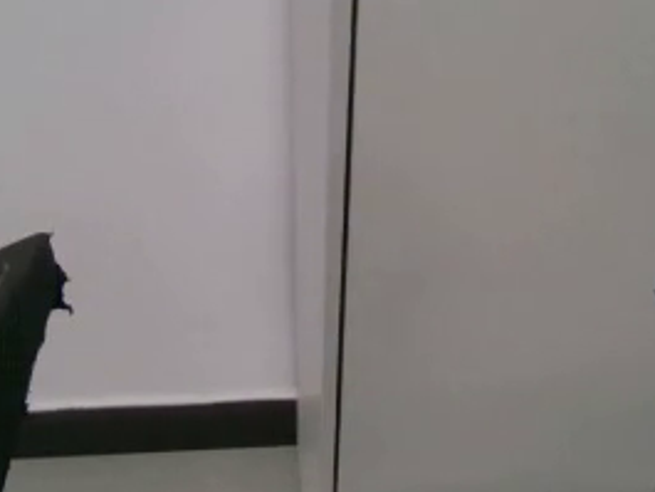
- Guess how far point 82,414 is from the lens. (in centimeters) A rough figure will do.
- about 78 centimeters
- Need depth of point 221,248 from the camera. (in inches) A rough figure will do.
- about 28 inches
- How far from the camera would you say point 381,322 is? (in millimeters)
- about 440 millimeters
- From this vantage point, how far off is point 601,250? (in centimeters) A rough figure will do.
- about 43 centimeters
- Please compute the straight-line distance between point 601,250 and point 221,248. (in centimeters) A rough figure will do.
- about 36 centimeters
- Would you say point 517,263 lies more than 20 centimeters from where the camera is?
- yes
